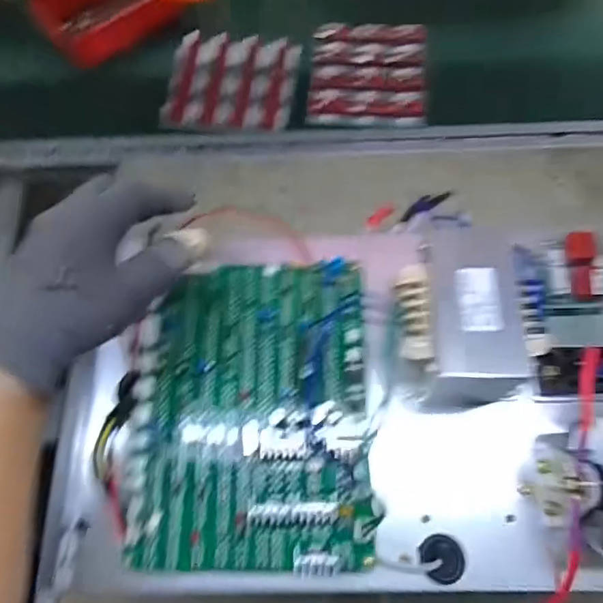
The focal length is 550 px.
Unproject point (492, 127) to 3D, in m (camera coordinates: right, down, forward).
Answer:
(0.268, -0.244, 0.767)

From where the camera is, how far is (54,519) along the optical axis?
378 mm

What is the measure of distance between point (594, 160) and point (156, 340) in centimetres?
63.9

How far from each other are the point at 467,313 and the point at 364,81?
0.57m

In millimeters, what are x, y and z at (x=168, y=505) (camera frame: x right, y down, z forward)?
(-87, 134, 358)

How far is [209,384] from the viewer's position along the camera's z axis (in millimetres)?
386

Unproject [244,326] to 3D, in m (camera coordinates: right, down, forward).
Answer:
(-0.042, 0.018, 0.402)

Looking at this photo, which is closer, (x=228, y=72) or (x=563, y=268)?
(x=563, y=268)

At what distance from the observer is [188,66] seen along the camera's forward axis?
32.41 inches

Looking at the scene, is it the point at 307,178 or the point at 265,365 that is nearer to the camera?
the point at 265,365

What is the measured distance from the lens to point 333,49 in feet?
2.66

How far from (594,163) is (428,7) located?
644 mm

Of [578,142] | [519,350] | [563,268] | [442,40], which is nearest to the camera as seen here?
[519,350]

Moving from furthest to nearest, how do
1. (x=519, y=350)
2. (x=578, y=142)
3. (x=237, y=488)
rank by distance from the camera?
(x=578, y=142)
(x=237, y=488)
(x=519, y=350)

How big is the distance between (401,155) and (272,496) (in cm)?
54.3

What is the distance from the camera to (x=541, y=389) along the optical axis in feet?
1.27

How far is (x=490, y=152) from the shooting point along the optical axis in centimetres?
76.3

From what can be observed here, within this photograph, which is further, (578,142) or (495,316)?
(578,142)

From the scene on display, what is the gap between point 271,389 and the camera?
1.252ft

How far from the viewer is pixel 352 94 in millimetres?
786

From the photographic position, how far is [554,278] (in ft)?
1.31

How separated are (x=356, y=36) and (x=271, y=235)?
527mm

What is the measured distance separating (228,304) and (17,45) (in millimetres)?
742
